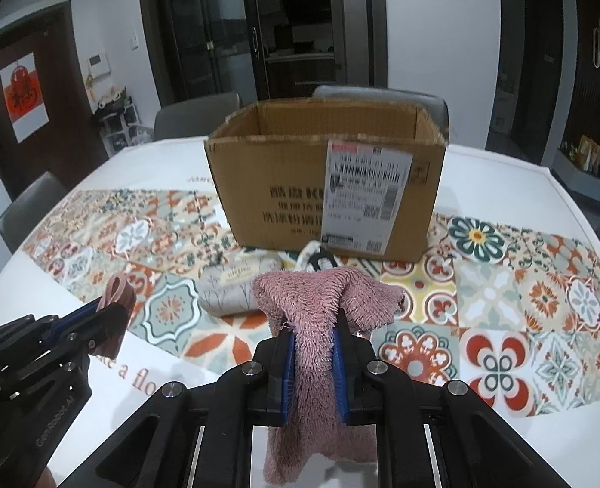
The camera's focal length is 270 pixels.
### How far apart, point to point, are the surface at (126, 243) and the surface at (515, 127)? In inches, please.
About 150.5 in.

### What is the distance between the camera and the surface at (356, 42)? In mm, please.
About 1151 mm.

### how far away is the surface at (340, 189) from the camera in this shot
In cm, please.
About 24.4 cm.

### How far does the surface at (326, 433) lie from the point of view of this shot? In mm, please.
About 93 mm.

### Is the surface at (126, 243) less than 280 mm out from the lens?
No.

